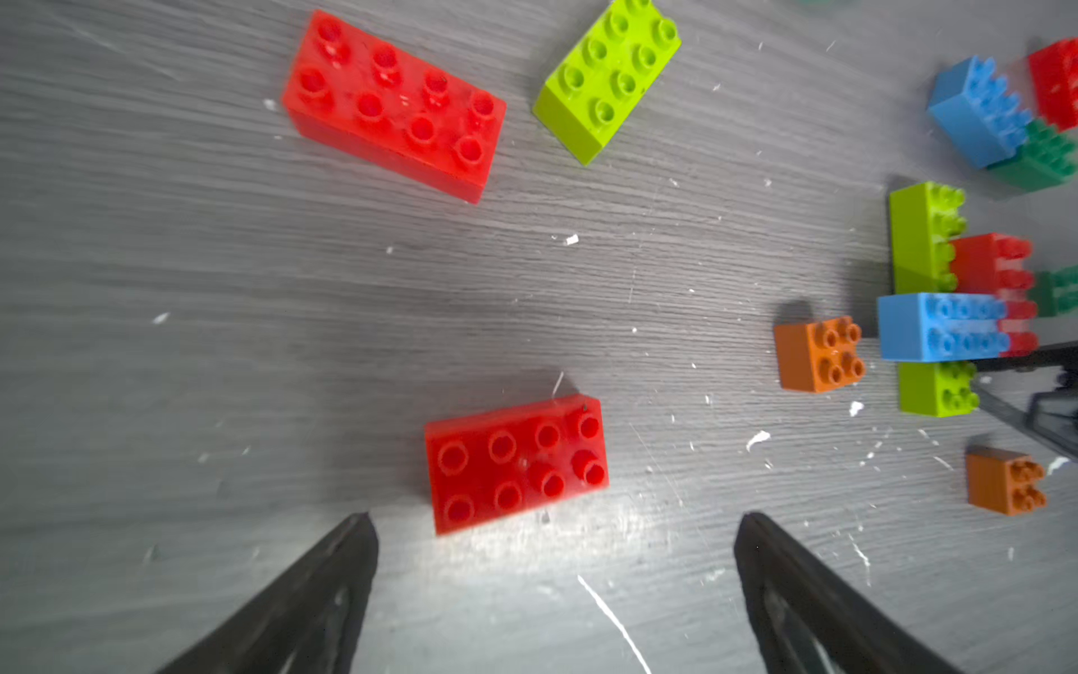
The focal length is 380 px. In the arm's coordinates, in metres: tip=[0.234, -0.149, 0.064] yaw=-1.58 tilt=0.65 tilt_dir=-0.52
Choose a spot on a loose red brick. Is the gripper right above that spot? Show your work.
Loose red brick: pixel (517, 463)
Spot straight below the gripper: (516, 496)
Offset right in the image ≈ 0.001 m
Offset up in the image ≈ 0.010 m
Image right, in the arm's axes = (cos(yaw), sin(yaw)) = (cos(-1.58), sin(-1.58)) = (-0.009, -1.000)
Image up, in the arm's axes = (-sin(yaw), cos(yaw)) = (1.000, -0.009)
Move = offset right · image right + offset up · image up = 0.001 · (-0.009, -1.000) + 0.010 · (1.000, -0.009) = (0.010, -0.001) m
New position = tip + move = (0.234, -0.149) + (0.010, -0.001) = (0.244, -0.150) m
Distance to move = √(0.010² + (-0.001)²) = 0.010 m
Lined up (within 0.02 m)? 0.010 < 0.02, so yes
